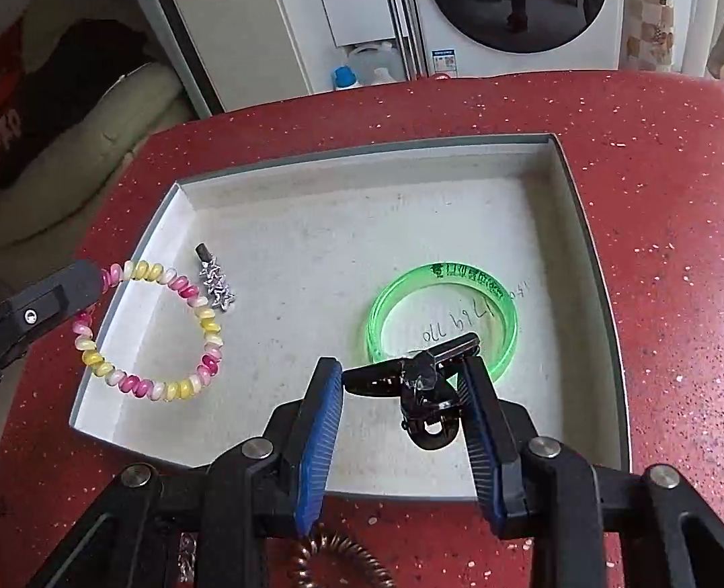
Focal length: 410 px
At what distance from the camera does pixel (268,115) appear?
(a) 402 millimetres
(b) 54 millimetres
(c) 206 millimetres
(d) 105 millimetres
(a) 402 millimetres

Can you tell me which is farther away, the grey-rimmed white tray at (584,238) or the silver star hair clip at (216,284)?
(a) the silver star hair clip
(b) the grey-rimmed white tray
(a) the silver star hair clip

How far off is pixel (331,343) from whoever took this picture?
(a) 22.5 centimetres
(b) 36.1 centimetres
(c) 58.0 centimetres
(a) 22.5 centimetres

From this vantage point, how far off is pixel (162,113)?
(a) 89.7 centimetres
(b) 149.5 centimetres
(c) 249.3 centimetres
(a) 89.7 centimetres

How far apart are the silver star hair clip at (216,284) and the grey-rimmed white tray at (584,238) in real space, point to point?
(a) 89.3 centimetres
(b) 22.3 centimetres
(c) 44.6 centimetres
(b) 22.3 centimetres

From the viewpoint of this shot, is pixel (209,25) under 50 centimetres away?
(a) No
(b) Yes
(a) No

